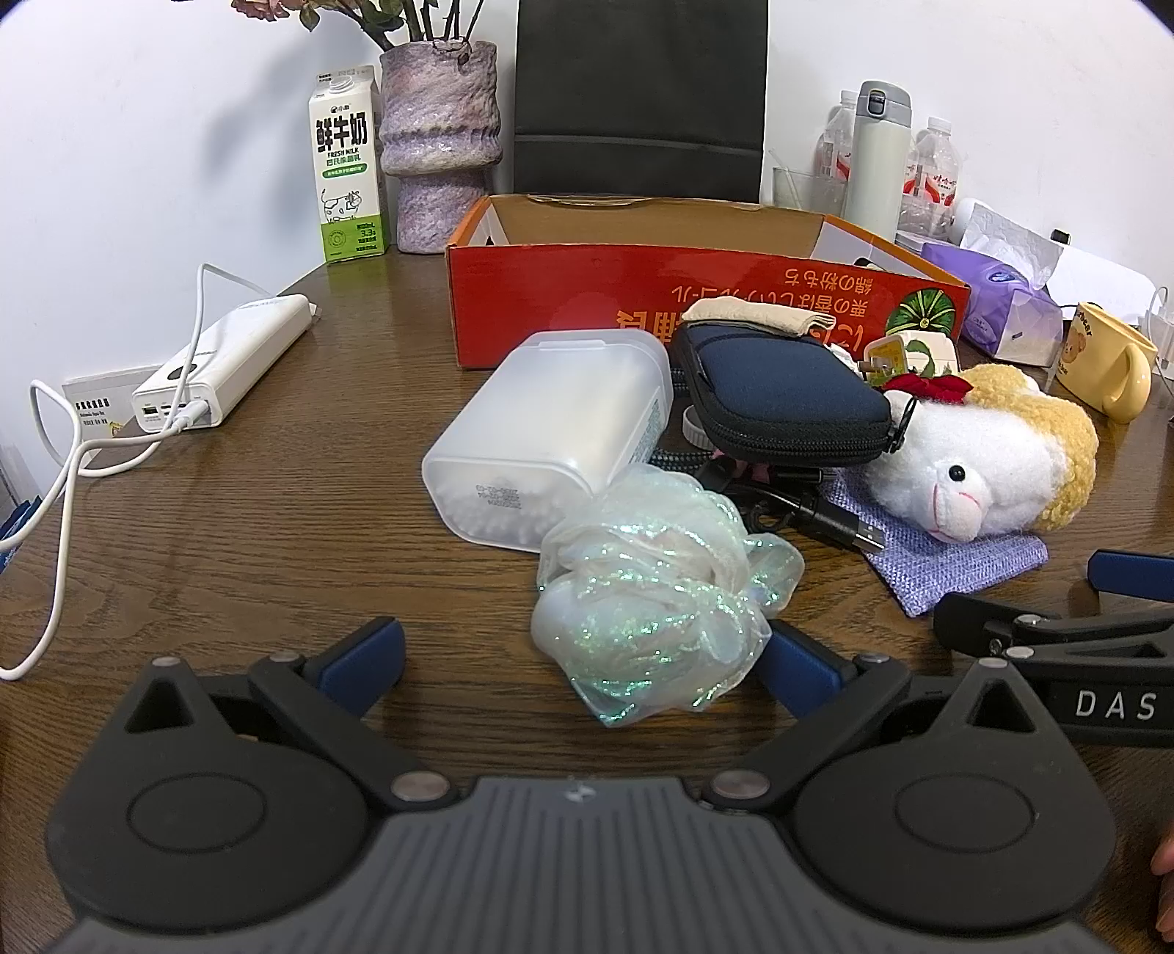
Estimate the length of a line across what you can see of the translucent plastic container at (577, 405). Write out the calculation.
True span ≈ 10.3 cm
Edges: (442, 519), (657, 340)
Span in the image = √((657 - 442)² + (519 - 340)²) = 280 px
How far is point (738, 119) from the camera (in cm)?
43.8
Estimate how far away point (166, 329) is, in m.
0.682
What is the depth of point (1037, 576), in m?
0.171
